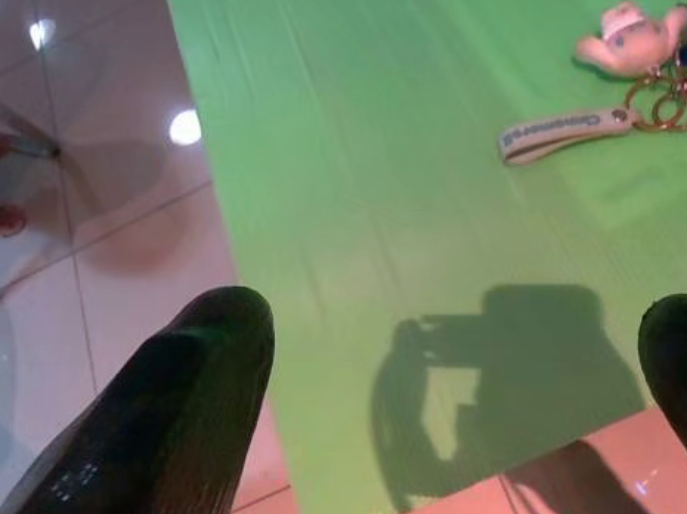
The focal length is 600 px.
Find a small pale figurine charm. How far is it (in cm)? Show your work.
Position in the image: (636, 45)
Endpoints: (630, 77), (636, 5)
Apparent size = sqrt((636 - 630)^2 + (77 - 5)^2) = 72 px
Actual size ≈ 3.6 cm
Distance = focal length * actual size / apparent size = 600 * 3.6 / 72 = 30.0 cm
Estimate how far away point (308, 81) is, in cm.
35.9
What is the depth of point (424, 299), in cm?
28.6
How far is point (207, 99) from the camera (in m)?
0.372
